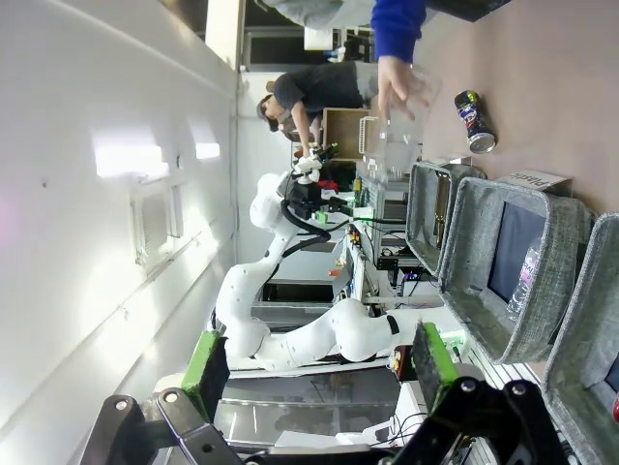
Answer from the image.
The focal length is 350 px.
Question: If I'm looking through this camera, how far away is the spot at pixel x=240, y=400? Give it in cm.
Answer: 367.6

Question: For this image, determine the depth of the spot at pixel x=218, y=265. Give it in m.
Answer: 4.504

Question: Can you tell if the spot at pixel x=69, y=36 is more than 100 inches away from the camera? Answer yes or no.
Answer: no

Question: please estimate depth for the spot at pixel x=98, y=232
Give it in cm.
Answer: 201.7

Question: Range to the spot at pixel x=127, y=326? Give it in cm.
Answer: 231.0

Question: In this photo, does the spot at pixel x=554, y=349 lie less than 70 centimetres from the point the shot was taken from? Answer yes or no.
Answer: yes

